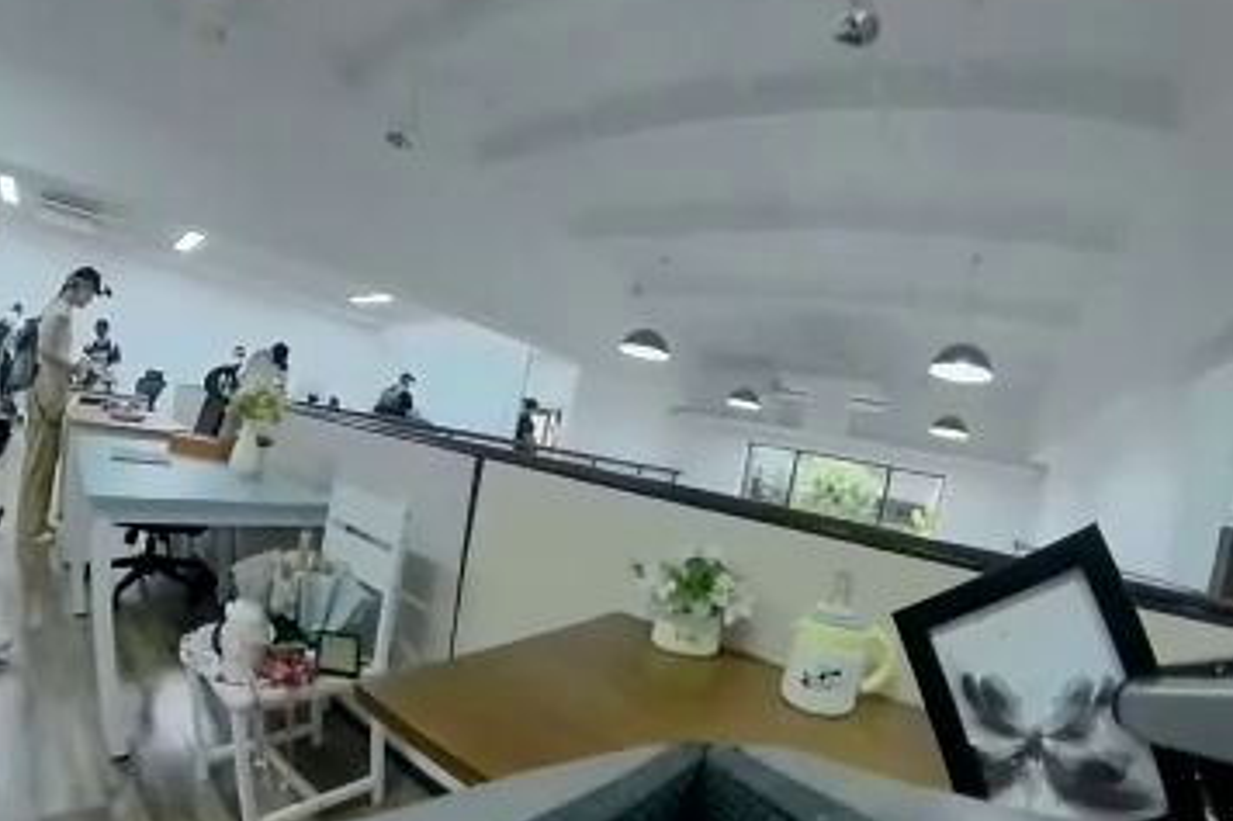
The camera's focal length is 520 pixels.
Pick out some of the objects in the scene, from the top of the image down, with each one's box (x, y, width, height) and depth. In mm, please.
1. potted flower plant: [229, 385, 55, 90]; 1448 mm
2. potted flower plant: [634, 547, 118, 111]; 860 mm

